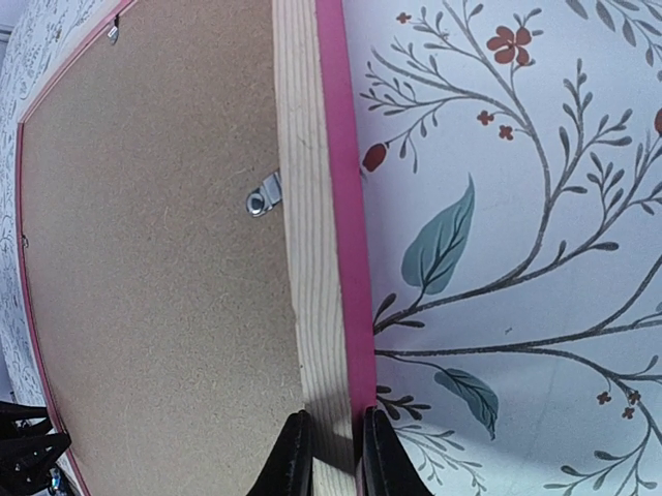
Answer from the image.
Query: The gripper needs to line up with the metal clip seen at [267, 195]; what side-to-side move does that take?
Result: left: 0.022 meters
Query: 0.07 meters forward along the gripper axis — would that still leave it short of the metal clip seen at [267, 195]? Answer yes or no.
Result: no
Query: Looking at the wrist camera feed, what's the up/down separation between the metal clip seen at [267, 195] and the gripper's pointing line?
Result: up: 0.055 meters
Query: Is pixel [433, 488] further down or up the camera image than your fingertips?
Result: down
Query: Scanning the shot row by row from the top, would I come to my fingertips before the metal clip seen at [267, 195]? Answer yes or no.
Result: no
